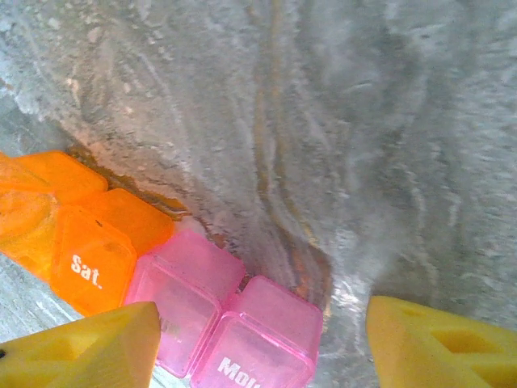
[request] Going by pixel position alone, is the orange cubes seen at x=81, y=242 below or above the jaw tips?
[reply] The orange cubes seen at x=81, y=242 appears above the jaw tips in the photo.
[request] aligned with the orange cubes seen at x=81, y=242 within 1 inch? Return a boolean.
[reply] False
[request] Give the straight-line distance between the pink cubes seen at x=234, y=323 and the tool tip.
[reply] 1.2 centimeters, roughly.
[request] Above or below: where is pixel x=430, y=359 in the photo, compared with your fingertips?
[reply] In the photo, pixel x=430, y=359 is below the fingertips.
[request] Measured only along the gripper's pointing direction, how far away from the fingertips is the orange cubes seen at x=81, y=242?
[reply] Roughly 0.9 centimeters ahead of the tips.
